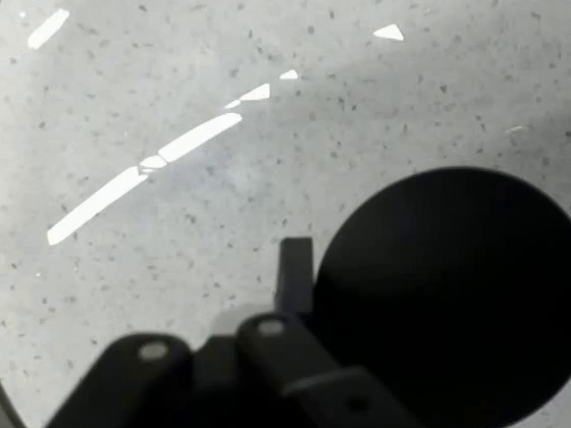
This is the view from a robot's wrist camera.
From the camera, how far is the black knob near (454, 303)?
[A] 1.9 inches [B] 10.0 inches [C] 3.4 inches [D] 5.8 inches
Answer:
[D]
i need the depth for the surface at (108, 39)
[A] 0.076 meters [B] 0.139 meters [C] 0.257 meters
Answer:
[C]
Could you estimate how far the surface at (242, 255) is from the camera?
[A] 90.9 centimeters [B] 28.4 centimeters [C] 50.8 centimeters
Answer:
[B]
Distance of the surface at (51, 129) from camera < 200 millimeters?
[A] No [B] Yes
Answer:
[A]
